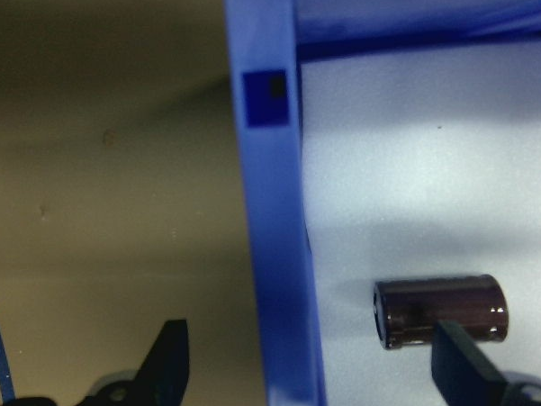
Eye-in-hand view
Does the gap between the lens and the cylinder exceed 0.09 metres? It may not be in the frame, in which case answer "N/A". yes
